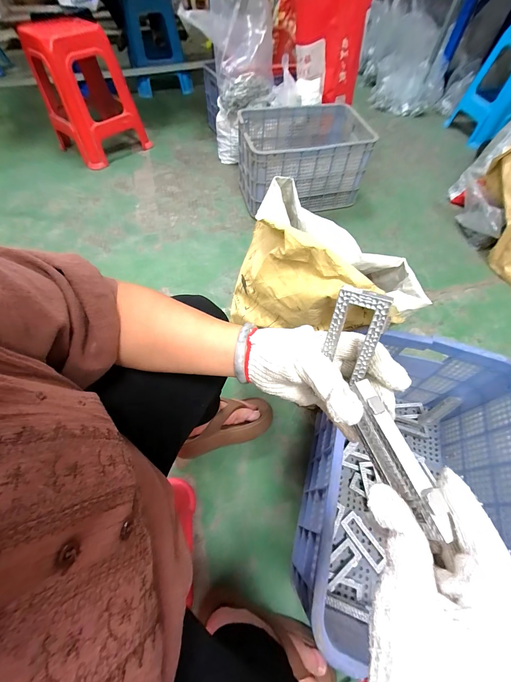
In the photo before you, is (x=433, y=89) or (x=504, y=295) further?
(x=433, y=89)

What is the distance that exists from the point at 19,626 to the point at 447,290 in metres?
1.26

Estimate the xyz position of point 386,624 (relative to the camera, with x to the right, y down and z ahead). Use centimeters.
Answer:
(8.0, 17.4, 16.6)

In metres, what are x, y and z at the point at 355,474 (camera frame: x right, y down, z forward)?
(0.249, 0.331, 0.668)

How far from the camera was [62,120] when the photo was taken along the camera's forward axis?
1323 millimetres

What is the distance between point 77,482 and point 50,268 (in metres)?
0.18

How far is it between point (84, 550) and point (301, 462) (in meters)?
0.60

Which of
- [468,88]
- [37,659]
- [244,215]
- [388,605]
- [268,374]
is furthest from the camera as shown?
[468,88]

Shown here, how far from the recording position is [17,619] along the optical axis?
13.1 cm

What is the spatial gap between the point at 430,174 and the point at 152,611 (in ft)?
6.30

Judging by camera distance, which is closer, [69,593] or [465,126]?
[69,593]

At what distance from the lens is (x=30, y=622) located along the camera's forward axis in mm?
132

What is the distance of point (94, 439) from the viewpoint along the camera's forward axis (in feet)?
0.63

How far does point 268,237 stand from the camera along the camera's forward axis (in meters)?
0.52

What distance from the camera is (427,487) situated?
0.18m

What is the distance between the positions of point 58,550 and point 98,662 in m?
0.06

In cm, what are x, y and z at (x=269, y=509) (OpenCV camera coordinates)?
(3.4, 40.0, 64.0)

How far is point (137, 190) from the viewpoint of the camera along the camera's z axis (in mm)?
1333

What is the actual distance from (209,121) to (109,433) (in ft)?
6.68

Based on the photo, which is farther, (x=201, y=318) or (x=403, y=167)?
(x=403, y=167)

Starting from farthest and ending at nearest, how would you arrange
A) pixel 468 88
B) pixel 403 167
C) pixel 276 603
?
pixel 468 88 > pixel 403 167 > pixel 276 603

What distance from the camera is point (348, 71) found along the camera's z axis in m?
1.28

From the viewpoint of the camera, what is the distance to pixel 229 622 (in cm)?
47.9
